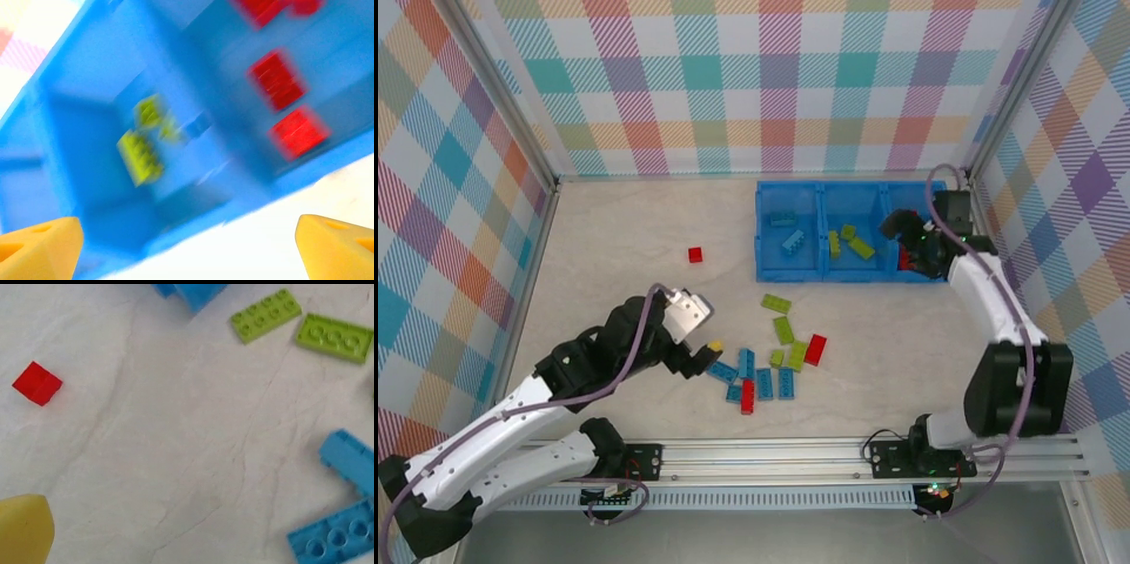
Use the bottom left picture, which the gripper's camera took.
**Does the lone red brick at [37, 381] have a width larger than 7 centimetres?**
No.

